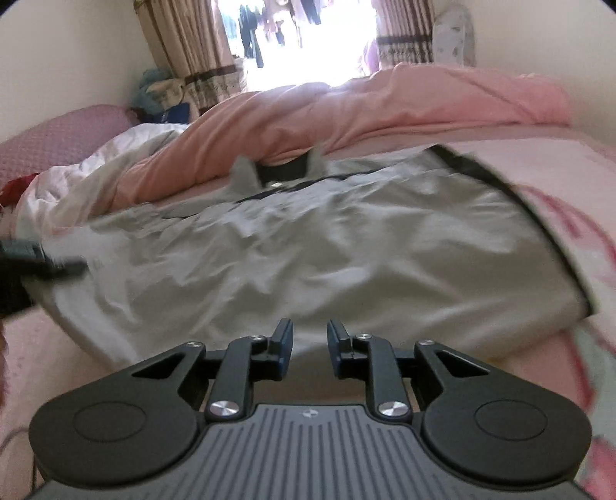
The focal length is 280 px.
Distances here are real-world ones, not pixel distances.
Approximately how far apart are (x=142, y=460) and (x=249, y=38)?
3.530 m

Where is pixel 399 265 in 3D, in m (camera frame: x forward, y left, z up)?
(0.212, -0.069, -0.006)

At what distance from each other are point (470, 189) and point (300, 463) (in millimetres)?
301

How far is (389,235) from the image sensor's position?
0.782 ft

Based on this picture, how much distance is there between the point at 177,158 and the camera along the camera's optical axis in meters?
0.598

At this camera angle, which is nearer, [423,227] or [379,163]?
[423,227]

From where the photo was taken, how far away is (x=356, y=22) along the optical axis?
2.122 m

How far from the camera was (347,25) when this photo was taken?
221.0 centimetres

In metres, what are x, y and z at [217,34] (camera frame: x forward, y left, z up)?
(1.681, 0.729, 1.774)

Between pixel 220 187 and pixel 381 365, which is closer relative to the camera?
pixel 381 365

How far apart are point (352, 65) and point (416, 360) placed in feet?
10.383

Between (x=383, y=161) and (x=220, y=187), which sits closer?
(x=383, y=161)

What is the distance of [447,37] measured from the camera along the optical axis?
1.587 m

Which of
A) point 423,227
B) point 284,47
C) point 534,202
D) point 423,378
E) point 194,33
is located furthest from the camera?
point 284,47

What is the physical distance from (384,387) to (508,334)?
146 mm

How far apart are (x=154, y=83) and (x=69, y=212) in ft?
6.599

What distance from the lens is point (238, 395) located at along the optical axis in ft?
0.202

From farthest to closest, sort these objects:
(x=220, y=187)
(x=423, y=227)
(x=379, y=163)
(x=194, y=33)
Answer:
(x=194, y=33)
(x=220, y=187)
(x=379, y=163)
(x=423, y=227)

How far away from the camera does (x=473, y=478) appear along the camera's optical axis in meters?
0.034

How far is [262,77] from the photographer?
256.6cm

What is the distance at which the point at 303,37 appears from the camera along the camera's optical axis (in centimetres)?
249.3

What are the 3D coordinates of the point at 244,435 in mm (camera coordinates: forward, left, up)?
(48, 13, -35)

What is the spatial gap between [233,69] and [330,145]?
1885mm
